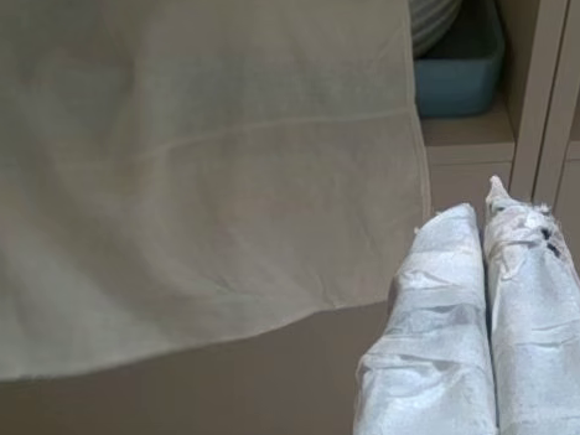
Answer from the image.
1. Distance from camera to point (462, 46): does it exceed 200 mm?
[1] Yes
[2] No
[1] Yes
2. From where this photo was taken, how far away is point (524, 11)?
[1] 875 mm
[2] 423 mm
[2] 423 mm
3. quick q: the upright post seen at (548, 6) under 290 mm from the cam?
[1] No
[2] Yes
[1] No
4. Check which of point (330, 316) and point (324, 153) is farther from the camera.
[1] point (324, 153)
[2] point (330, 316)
[2] point (330, 316)
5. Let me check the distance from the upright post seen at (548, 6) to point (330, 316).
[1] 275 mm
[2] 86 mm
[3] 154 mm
[1] 275 mm
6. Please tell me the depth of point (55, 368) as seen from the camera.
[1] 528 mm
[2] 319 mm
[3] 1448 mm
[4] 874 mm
[1] 528 mm
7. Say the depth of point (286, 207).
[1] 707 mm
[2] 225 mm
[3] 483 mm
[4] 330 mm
[3] 483 mm
